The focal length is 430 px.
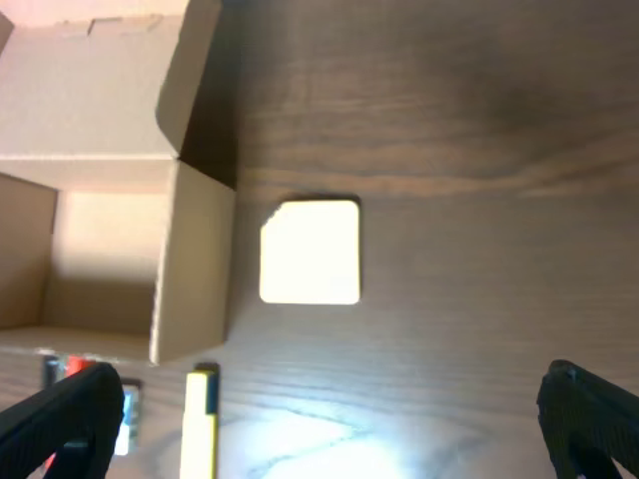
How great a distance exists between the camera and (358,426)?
0.34 meters

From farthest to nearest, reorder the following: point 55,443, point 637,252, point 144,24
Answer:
point 144,24, point 637,252, point 55,443

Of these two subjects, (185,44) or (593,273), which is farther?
(593,273)

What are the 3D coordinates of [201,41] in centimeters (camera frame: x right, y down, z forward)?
(-8.3, -13.8, 30.2)

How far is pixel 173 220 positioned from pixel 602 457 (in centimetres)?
25.9

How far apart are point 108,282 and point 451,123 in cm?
33.1

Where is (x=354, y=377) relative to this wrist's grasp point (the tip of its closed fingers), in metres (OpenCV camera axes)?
(0.027, 0.075, 0.246)

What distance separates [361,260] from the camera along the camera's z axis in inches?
13.75

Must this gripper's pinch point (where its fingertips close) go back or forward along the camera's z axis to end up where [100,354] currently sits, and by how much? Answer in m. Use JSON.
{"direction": "forward", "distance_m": 0.190}

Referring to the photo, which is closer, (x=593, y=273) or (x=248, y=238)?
(x=593, y=273)

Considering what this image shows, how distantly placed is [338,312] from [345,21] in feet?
0.82

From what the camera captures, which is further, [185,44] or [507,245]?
[507,245]

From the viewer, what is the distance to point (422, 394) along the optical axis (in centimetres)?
32.9

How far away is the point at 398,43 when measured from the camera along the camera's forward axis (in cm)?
36.1

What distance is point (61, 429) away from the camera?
77 millimetres

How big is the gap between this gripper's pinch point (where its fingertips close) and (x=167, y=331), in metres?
0.21

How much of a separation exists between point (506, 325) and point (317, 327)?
5.71 inches

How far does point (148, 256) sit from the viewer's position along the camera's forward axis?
1.277 feet

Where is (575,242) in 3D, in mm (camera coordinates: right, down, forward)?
(190, 3, 315)

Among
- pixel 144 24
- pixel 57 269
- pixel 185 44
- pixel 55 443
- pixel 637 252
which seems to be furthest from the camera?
pixel 57 269

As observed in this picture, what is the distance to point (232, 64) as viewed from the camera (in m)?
0.39

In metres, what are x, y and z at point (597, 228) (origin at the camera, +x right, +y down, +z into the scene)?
(0.204, -0.008, 0.313)

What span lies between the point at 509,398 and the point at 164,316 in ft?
0.82

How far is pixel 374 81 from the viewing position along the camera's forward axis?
1.187 ft

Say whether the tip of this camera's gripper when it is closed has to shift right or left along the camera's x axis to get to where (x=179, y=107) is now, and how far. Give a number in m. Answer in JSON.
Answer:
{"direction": "left", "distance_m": 0.092}

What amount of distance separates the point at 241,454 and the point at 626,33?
0.45m

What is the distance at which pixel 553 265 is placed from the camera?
317mm
